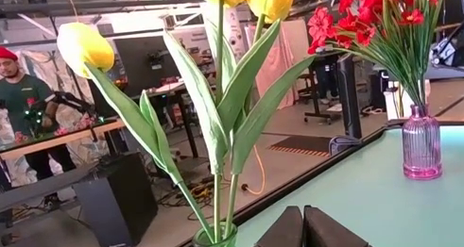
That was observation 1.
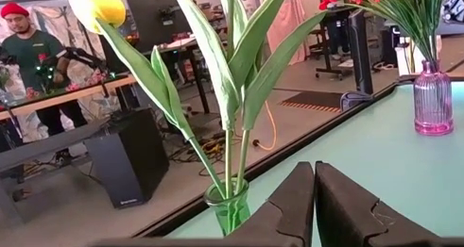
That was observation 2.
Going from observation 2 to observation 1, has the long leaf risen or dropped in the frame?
dropped
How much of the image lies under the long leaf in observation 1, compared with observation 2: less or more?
less
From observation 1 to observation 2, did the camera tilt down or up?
down
